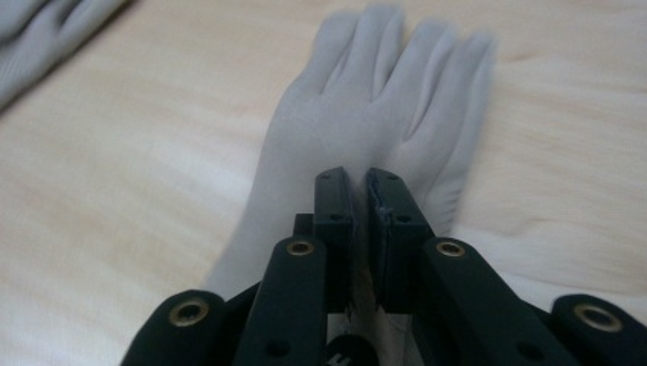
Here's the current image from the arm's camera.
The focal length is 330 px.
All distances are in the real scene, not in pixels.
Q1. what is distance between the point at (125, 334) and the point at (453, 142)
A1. The vector from the point at (125, 334) to the point at (453, 142) has a length of 125 millimetres.

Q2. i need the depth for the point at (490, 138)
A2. The range from the camera to the point at (490, 138) is 143 millimetres.

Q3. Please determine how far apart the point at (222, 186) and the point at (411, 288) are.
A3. Measured point to point, the point at (222, 186) and the point at (411, 288) are 91 millimetres apart.

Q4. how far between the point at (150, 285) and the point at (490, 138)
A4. From the point at (150, 285) to the point at (490, 138) it is 147 millimetres.

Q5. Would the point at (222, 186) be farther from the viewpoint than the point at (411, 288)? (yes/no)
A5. yes

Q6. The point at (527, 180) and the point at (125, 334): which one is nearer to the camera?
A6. The point at (527, 180) and the point at (125, 334) differ in depth, and the closer of them is the point at (125, 334).

